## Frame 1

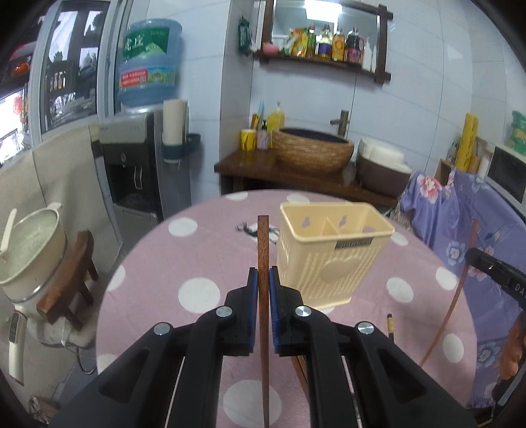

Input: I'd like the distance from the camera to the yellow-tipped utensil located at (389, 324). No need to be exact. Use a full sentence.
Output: The camera depth at the yellow-tipped utensil located at (389, 324) is 26cm.
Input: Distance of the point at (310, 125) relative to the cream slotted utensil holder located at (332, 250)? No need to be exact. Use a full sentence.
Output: The distance separating the cream slotted utensil holder located at (332, 250) and the point at (310, 125) is roughly 105cm.
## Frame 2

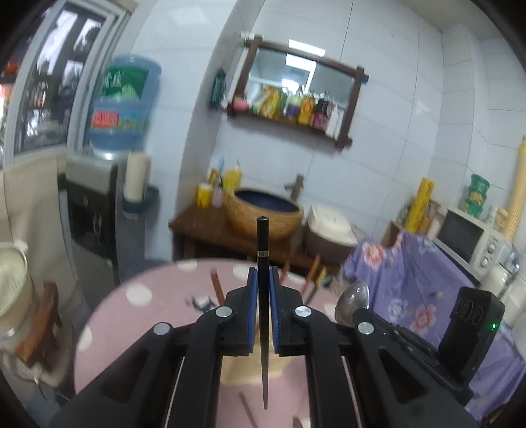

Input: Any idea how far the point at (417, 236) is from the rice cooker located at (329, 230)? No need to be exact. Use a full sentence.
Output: The segment joining the point at (417, 236) and the rice cooker located at (329, 230) has a length of 67cm.
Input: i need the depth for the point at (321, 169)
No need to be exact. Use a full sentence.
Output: From the viewpoint of this photo, the point at (321, 169) is 116cm away.
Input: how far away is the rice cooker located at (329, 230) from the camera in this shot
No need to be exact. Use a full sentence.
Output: Along the camera's viewing axis, the rice cooker located at (329, 230) is 77cm out.
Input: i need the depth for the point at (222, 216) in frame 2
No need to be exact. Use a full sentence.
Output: The point at (222, 216) in frame 2 appears at a camera distance of 102cm.
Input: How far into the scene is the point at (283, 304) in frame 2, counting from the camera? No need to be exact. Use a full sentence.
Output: The estimated depth of the point at (283, 304) in frame 2 from the camera is 9cm.
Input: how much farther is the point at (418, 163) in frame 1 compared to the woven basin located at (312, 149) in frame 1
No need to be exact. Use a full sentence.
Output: The depth gap between the woven basin located at (312, 149) in frame 1 and the farther point at (418, 163) in frame 1 is 25cm.
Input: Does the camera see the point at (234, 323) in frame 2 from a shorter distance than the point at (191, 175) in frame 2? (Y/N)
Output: Y
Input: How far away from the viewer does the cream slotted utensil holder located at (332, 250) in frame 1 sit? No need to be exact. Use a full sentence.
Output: The camera is separated from the cream slotted utensil holder located at (332, 250) in frame 1 by 21cm.
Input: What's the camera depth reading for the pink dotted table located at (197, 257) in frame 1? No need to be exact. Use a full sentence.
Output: The pink dotted table located at (197, 257) in frame 1 sits 37cm from the camera.
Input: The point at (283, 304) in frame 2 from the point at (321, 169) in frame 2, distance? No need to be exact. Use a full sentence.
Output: The real-world distance between the point at (283, 304) in frame 2 and the point at (321, 169) in frame 2 is approximately 118cm.
